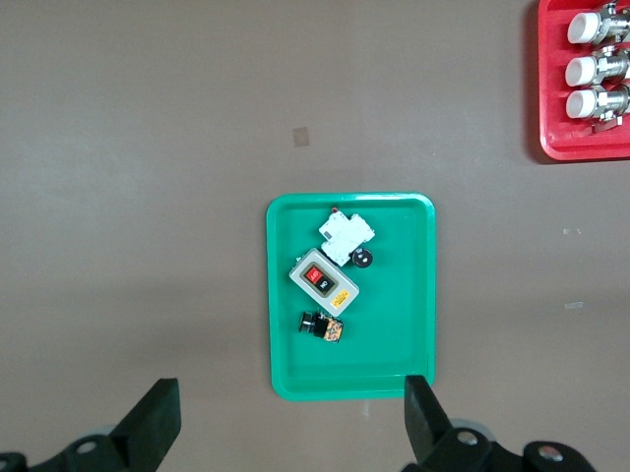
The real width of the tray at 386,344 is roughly 26.1 cm.
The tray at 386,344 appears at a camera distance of 63.3 cm.
